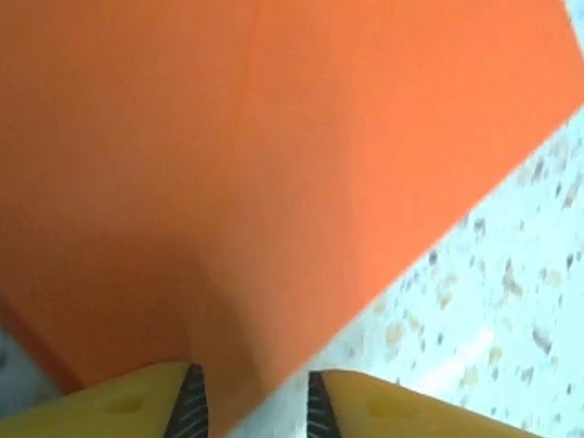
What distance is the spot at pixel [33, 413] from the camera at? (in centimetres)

7.6cm

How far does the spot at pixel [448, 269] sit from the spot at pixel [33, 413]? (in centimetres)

6.6cm

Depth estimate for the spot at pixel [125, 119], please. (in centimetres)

8.3cm

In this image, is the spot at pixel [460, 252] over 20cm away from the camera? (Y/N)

N

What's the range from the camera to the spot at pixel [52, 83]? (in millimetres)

78mm

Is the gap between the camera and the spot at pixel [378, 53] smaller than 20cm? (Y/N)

Y

